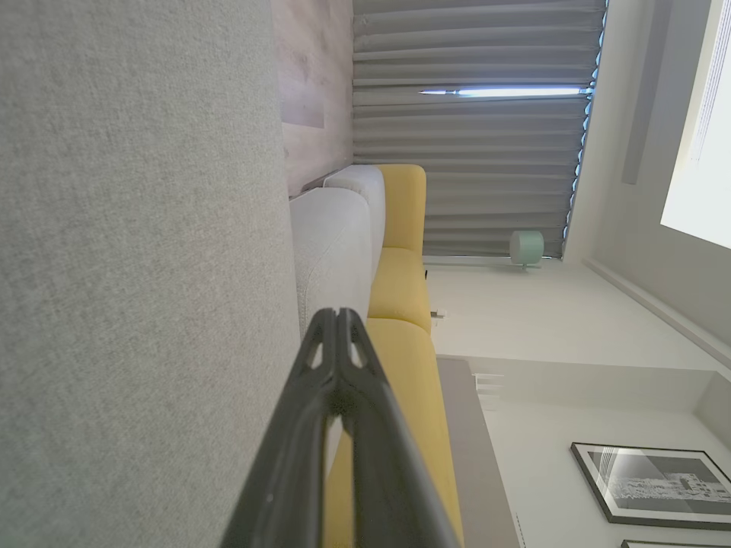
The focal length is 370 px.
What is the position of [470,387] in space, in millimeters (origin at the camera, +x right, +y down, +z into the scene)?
(508, 549, 1821)

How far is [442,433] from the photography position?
113.3 cm

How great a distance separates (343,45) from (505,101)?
1485 millimetres

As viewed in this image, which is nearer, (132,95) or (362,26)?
(132,95)

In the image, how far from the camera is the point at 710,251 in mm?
2355

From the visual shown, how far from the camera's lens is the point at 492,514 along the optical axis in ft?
3.857

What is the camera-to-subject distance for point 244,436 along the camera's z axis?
0.243 meters

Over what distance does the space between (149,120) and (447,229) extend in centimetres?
373.4

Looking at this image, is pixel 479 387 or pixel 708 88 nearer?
pixel 479 387

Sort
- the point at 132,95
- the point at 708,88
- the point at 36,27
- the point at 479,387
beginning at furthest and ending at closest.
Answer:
the point at 708,88 → the point at 479,387 → the point at 132,95 → the point at 36,27

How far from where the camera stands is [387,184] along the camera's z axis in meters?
2.792

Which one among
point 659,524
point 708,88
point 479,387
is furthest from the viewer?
point 708,88

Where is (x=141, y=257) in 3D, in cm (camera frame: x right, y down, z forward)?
(-9.2, -0.7, 14.5)

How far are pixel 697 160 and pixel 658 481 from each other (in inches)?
86.15

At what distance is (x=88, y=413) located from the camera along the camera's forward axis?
120 mm

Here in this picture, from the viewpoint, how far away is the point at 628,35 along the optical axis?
3.080m

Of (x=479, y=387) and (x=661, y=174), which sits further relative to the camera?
(x=661, y=174)

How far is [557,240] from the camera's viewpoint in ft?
12.236

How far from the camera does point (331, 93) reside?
242.3cm

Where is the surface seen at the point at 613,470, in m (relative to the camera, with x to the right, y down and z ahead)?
(1.082, 0.861, 1.637)

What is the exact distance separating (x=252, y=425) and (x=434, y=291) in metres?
2.758

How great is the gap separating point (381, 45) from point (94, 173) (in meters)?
3.719

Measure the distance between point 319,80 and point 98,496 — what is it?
2.256 m
